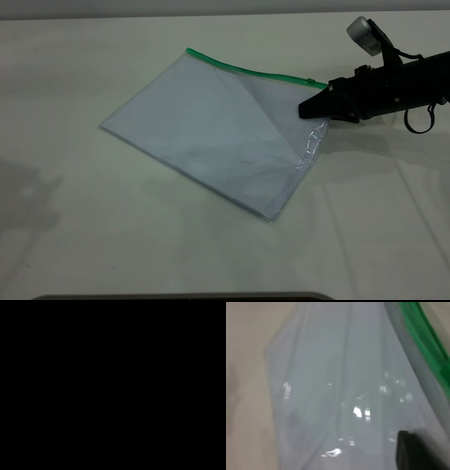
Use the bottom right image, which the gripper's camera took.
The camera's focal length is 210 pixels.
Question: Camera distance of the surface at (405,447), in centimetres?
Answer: Around 10.6 cm.

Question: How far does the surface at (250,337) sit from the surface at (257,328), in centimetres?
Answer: Around 2.6 cm.

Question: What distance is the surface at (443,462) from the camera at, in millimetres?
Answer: Around 112 mm.

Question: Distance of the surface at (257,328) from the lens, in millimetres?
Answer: Around 376 mm.

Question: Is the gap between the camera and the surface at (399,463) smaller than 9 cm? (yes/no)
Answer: No.

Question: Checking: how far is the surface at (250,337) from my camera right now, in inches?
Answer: Around 15.4 in.

